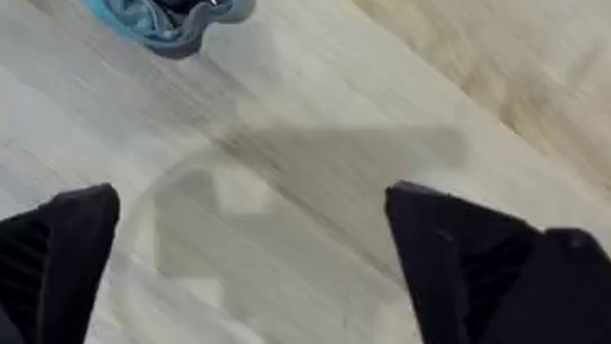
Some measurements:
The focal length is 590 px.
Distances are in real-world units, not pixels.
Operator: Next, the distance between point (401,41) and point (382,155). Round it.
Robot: 0.08 meters
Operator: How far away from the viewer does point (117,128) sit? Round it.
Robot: 0.40 meters
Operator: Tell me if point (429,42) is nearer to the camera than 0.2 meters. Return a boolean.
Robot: false
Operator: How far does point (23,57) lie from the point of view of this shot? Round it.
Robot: 0.39 meters
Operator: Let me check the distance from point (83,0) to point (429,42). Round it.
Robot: 0.24 meters
